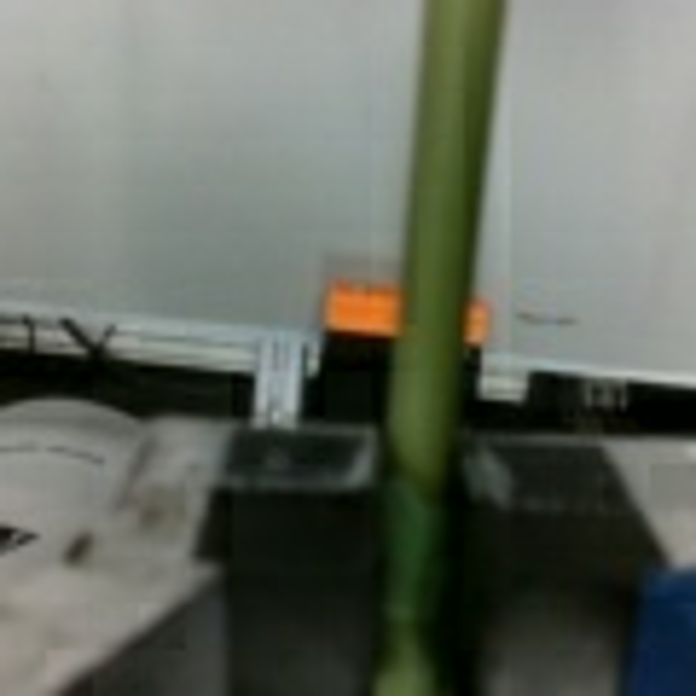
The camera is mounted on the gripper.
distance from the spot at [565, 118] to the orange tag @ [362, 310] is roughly 9.5 cm
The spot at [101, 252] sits 32.4 cm from the camera.
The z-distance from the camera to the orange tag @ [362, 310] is 31.3 cm.
